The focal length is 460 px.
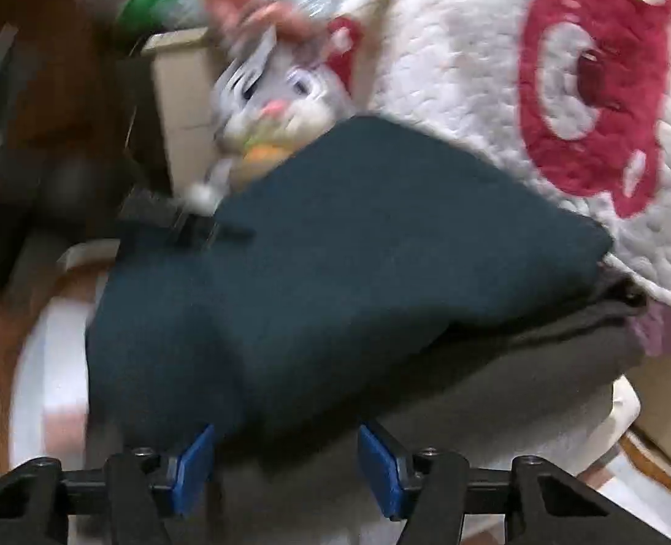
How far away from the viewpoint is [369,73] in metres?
0.700

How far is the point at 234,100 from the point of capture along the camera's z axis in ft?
1.983

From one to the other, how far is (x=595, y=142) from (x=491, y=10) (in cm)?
19.7

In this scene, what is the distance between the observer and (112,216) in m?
0.185

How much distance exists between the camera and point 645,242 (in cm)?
30.5

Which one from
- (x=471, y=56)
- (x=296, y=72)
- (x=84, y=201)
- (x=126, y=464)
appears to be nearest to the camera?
(x=126, y=464)

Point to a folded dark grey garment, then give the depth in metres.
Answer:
(537, 345), 0.204 metres

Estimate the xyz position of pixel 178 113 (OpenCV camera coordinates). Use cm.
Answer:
(-25.2, -27.0, 69.5)

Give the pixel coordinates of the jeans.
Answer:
[352, 270]

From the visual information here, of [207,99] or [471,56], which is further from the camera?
[207,99]

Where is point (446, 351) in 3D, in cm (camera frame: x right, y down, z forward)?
(4.9, 3.4, 19.4)

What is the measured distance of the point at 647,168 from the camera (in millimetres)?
298

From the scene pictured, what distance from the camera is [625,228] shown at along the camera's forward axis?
324 millimetres

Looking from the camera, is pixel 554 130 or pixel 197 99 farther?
pixel 197 99

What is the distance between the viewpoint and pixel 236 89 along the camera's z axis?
610mm

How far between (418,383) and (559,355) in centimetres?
8.0

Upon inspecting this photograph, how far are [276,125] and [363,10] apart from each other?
0.254 metres

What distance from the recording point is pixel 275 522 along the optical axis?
0.159m

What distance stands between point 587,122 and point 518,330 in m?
0.276
